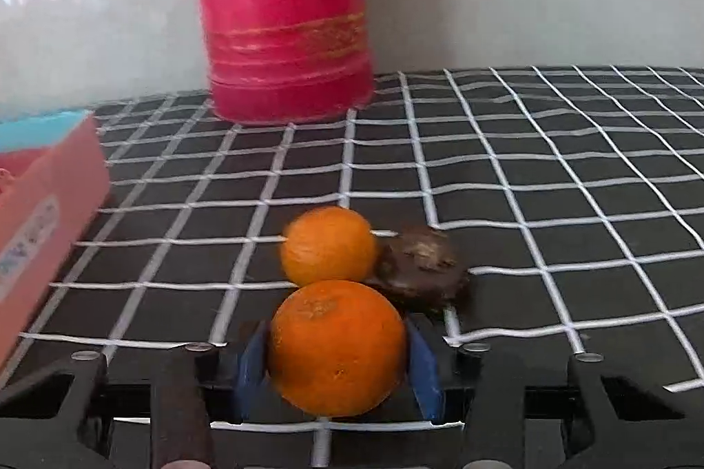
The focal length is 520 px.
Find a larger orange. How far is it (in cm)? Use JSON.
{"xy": [335, 335], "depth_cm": 11.7}
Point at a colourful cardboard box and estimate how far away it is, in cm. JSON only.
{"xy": [2, 199], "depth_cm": 19.2}
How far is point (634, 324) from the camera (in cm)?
17.3
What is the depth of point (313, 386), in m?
0.117
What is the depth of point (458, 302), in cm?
20.0
